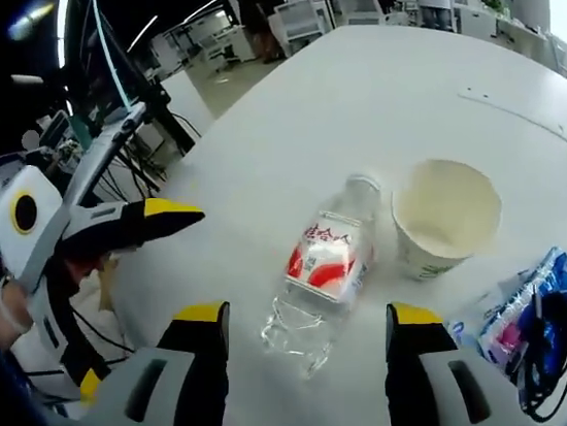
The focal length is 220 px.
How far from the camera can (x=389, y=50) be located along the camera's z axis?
1.289 feet

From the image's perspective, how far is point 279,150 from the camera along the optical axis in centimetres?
29.5

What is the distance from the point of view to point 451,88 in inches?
9.81

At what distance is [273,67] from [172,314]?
3288 millimetres

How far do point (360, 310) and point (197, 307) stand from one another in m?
0.125

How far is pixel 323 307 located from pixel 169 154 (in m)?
2.434

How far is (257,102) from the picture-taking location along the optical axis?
0.412m

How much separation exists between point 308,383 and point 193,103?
1.961 metres

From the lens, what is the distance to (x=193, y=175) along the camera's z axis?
346 mm

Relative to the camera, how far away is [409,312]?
8.5 centimetres

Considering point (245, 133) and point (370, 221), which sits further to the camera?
point (245, 133)

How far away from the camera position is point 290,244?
212mm

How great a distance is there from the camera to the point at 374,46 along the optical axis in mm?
424

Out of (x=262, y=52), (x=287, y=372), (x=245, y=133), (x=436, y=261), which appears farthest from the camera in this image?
(x=262, y=52)

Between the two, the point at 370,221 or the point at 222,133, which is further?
the point at 222,133

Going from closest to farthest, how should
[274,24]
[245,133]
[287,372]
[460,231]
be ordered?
[460,231] → [287,372] → [245,133] → [274,24]

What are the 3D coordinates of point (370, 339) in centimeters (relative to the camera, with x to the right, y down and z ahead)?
(6.6, 10.0, 14.0)

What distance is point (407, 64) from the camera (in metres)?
0.328

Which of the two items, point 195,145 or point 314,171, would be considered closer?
point 314,171

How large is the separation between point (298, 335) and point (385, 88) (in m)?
0.381

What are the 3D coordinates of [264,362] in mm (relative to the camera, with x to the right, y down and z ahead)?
(-20, 131, 159)

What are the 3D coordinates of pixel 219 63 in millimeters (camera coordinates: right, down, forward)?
(-1428, -3080, 3620)

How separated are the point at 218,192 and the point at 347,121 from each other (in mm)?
209
